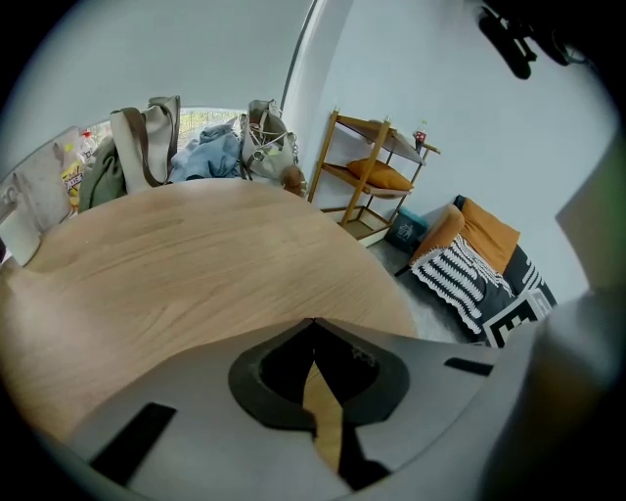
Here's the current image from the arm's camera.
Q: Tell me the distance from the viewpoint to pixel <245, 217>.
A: 0.20 meters
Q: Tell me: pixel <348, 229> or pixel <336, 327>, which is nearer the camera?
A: pixel <336, 327>
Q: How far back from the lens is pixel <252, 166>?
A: 0.38 meters
